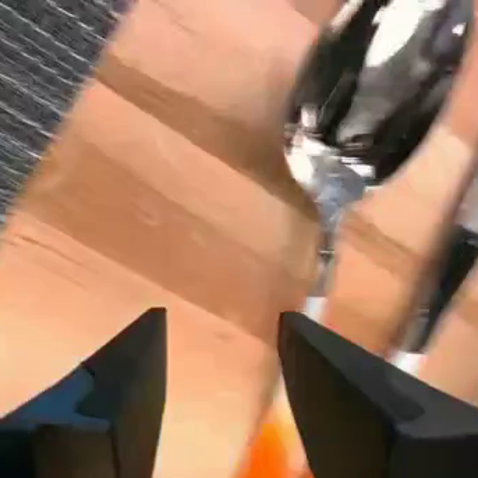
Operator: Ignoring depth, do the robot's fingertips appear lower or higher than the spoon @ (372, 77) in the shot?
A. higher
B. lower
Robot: B
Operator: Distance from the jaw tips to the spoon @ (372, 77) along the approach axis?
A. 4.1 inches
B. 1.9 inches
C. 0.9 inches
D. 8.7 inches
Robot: C
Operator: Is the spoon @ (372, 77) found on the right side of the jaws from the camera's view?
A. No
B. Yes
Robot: B
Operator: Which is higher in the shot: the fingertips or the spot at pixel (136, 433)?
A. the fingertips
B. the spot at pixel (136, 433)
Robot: A
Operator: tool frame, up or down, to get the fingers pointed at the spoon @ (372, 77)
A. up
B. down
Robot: A
